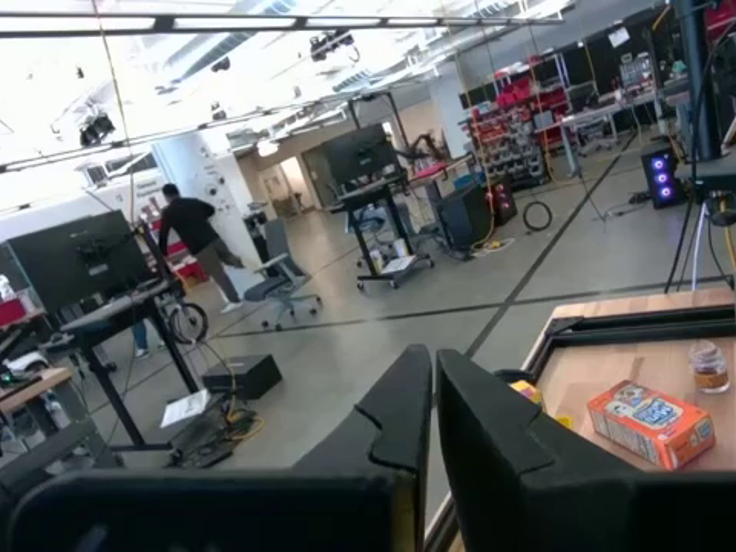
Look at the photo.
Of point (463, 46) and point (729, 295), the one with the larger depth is point (463, 46).
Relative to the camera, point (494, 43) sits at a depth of 15.2 feet.
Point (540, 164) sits 15.6 feet from the camera.
